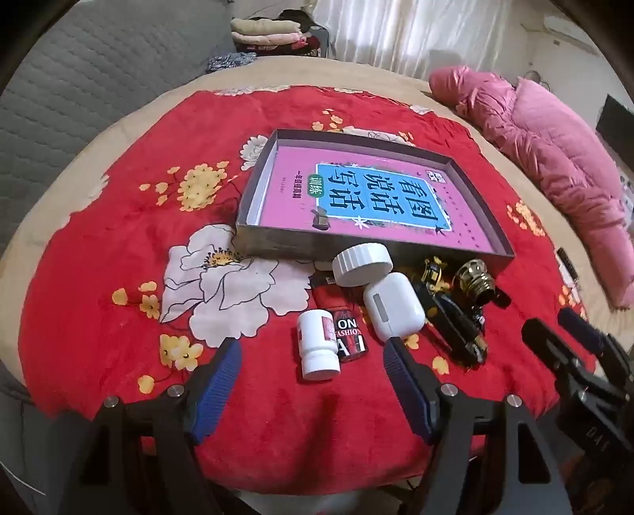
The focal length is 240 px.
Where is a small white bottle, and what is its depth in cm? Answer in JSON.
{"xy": [318, 345], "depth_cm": 15.6}
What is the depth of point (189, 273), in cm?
18.5
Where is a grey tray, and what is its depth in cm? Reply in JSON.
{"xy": [274, 248], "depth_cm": 21.1}
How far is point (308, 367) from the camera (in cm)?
15.1
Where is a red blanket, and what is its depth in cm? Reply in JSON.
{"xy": [119, 246], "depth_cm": 19.5}
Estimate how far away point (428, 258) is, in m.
0.212
